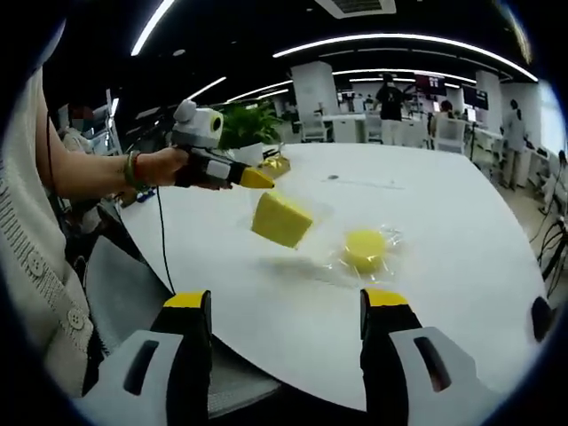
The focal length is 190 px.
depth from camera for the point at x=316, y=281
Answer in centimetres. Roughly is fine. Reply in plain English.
The z-distance from the camera to the point at x=316, y=281 is 30 cm.

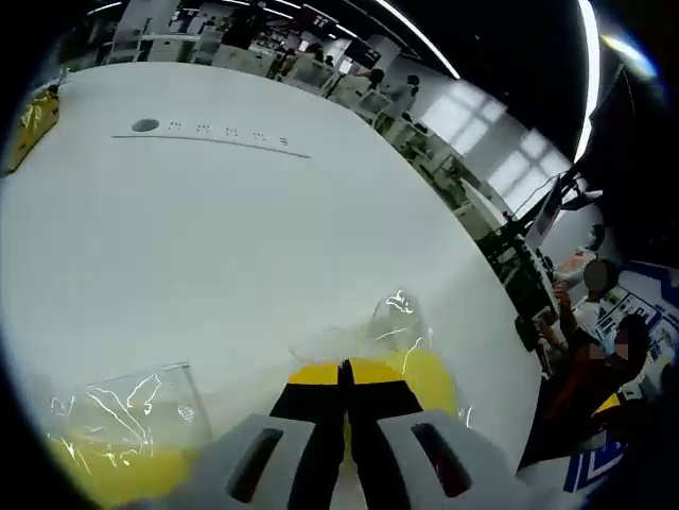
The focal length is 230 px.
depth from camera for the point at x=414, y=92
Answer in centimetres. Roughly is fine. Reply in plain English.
The z-distance from the camera to the point at x=414, y=92 is 264 cm.

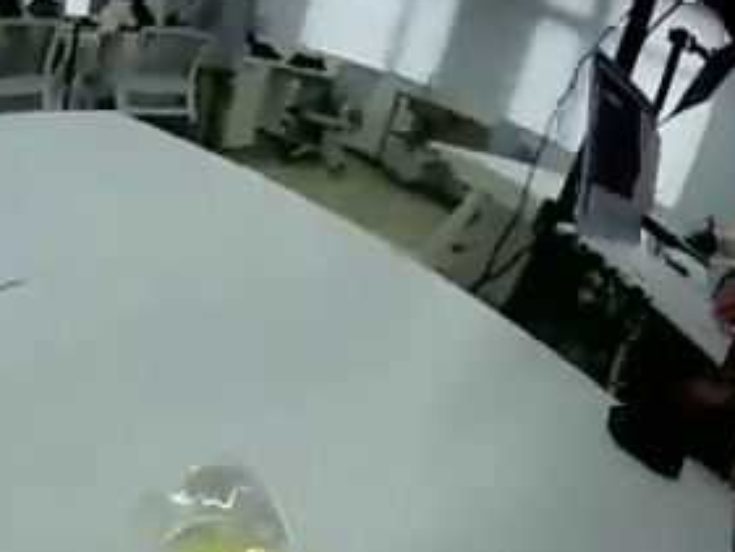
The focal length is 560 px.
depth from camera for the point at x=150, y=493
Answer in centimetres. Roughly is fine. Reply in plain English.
The z-distance from the camera to the point at x=150, y=493 is 24 cm.

